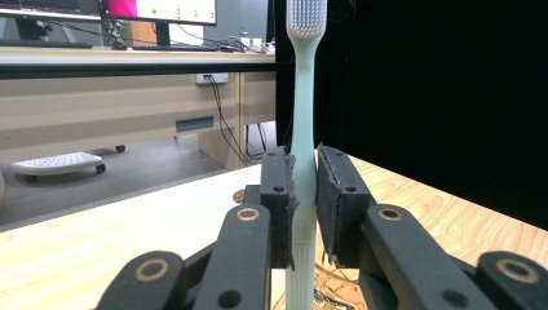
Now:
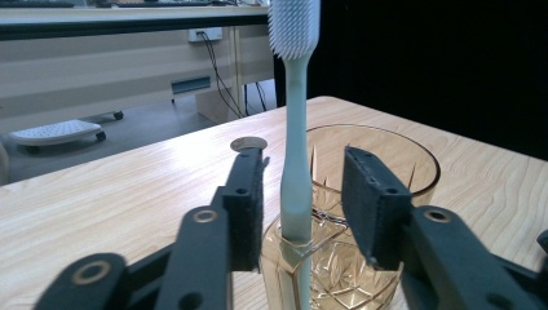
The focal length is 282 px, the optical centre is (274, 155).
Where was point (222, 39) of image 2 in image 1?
[228, 82]
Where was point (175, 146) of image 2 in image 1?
[178, 195]
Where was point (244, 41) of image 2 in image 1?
[249, 85]
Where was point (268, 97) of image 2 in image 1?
[268, 137]
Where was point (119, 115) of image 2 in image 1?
[121, 148]
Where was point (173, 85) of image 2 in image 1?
[177, 123]
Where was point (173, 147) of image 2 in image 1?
[177, 196]
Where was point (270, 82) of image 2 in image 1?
[272, 123]
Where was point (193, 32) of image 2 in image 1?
[200, 75]
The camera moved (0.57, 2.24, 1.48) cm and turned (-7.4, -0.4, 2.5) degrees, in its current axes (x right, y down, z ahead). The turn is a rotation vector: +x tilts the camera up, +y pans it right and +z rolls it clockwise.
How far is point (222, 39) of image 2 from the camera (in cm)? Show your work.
Same point in image 1: (228, 82)
Lens distortion: small
Without the rotation = (228, 82) rotated by (7.4, 0.4, -2.5) degrees = (224, 44)
Disparity in y = 44 − 39 = 5 px, too small to triangulate
Estimated depth ≈ 147.8 cm
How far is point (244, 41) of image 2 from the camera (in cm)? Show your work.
Same point in image 1: (249, 85)
Lens distortion: small
Without the rotation = (249, 85) rotated by (7.4, 0.4, -2.5) degrees = (246, 46)
Disparity in y = 46 − 41 = 5 px, too small to triangulate
Estimated depth ≈ 156.2 cm
